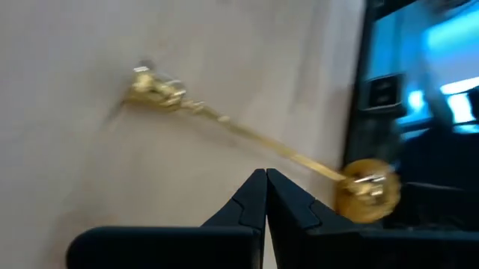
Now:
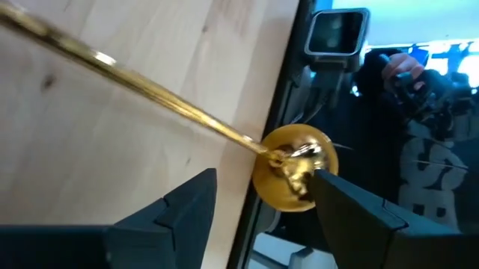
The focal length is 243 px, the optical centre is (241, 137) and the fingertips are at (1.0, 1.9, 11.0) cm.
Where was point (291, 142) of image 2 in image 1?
[359, 172]
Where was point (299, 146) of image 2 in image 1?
[364, 175]
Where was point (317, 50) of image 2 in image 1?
[374, 105]
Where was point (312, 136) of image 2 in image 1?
[376, 166]
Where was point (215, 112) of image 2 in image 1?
[301, 153]
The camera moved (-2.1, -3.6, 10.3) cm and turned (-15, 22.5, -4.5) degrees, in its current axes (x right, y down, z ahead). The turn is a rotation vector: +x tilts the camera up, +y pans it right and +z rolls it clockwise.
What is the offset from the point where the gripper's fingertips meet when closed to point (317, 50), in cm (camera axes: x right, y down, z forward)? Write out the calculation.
Same point in image 1: (374, 105)
Lens distortion: small
Without the rotation = (374, 105) rotated by (15, -22.5, 4.5) degrees = (276, 51)
Parallax in x = 276 - 317 = -41 px
Pixels from centre = 276 - 241 = 35 px
Depth = (focal length · move right - pixels from centre · move ahead) / parallax = (243 · (-2.1) - 35 · 10.3) / (-41) = (-510.3 - 360.5) / (-41) = -870.8 / (-41) = 21.2 cm
Right of the camera = (x - centre x) · depth / focal length = (317 - 241) · 21.2 / 243 = 6.6 cm
Down from the camera = (y - centre y) · depth / focal length = (50 - 137) · 21.2 / 243 = -7.6 cm
Offset = (right, down, depth) - fingertips = (6.6, -7.6, 21.2) - (1.0, 1.9, 11.0) = (5.6, -9.5, 10.2) cm
If I closed now, would that point be between the fingertips? no
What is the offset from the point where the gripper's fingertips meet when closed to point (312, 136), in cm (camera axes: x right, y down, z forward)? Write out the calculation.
Same point in image 1: (376, 166)
Lens distortion: small
Without the rotation = (376, 166) rotated by (15, -22.5, 4.5) degrees = (269, 107)
Parallax in x = 269 - 312 = -43 px
Pixels from centre = 269 - 241 = 28 px
Depth = (focal length · move right - pixels from centre · move ahead) / parallax = (243 · (-2.1) - 28 · 10.3) / (-43) = (-510.3 - 288.4) / (-43) = -798.7 / (-43) = 18.6 cm
Right of the camera = (x - centre x) · depth / focal length = (312 - 241) · 18.6 / 243 = 5.4 cm
Down from the camera = (y - centre y) · depth / focal length = (136 - 137) · 18.6 / 243 = -0.1 cm
Offset = (right, down, depth) - fingertips = (5.4, -0.1, 18.6) - (1.0, 1.9, 11.0) = (4.4, -2.0, 7.6) cm
If I closed now, would that point be between the fingertips? no
